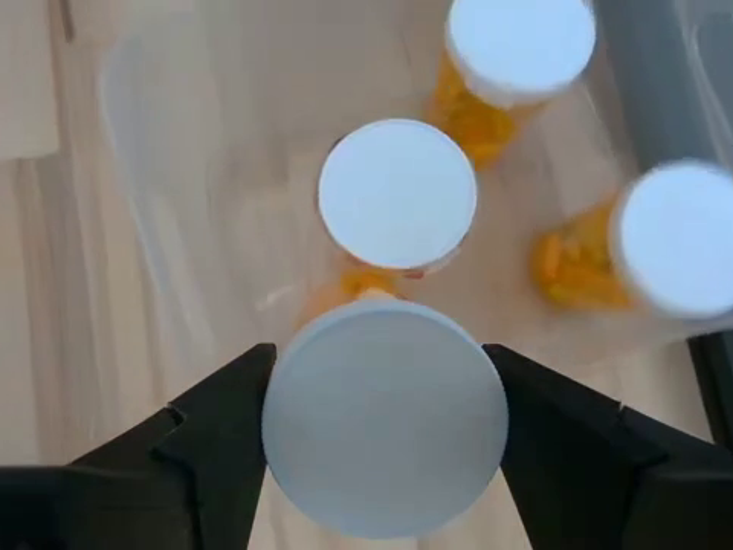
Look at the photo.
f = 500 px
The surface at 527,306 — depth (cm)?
21.3cm

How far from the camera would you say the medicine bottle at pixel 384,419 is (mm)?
86mm

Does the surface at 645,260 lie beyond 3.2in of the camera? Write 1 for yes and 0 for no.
1

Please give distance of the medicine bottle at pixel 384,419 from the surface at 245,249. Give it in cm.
13.8cm

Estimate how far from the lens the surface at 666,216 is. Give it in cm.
14.6cm

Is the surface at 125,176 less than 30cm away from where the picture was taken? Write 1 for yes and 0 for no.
1

